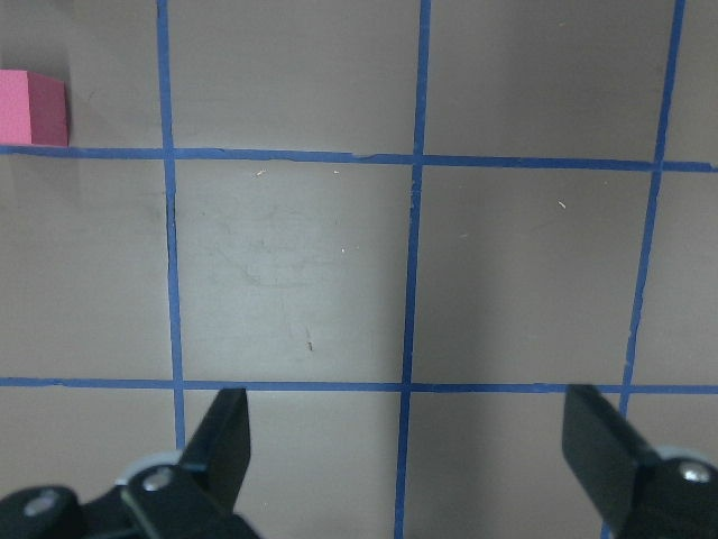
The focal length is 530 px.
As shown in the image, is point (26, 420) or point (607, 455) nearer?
point (607, 455)

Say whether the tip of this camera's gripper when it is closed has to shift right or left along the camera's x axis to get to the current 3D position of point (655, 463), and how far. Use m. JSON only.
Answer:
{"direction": "right", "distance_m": 0.047}

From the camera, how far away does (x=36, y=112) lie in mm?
444

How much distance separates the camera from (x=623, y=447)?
0.11m

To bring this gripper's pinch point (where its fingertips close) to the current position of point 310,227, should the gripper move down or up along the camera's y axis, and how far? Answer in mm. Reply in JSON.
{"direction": "up", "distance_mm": 79}

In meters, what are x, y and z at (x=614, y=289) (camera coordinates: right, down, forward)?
(0.255, 0.022, 0.542)

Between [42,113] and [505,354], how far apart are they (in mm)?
492

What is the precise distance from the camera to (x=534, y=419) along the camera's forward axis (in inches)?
22.37

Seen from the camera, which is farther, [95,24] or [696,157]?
[696,157]

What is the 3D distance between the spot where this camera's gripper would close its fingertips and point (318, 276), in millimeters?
375

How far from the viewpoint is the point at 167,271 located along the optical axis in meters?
0.52

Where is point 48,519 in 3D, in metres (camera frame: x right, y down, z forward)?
(-0.053, 0.042, 0.087)

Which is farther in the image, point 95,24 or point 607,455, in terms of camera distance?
point 95,24

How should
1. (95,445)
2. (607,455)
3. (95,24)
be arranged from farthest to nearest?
(95,445) > (95,24) > (607,455)

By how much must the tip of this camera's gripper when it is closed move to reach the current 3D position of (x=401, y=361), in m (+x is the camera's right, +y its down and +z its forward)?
(0.023, 0.059, 0.390)

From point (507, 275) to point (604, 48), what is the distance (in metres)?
0.23

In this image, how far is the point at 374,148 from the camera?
19.89 inches

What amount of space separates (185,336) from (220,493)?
449 millimetres

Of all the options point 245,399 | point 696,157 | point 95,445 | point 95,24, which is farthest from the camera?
point 95,445

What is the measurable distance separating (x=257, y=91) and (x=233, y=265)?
168mm

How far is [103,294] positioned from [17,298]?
0.281ft

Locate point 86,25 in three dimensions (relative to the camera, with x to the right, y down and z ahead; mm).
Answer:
(-255, -220, 474)

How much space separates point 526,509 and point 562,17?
0.52 m

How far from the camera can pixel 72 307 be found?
1.722 ft

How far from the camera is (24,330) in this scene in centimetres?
52.8

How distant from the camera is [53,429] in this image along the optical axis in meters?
0.55

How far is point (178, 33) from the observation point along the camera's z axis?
0.48 m
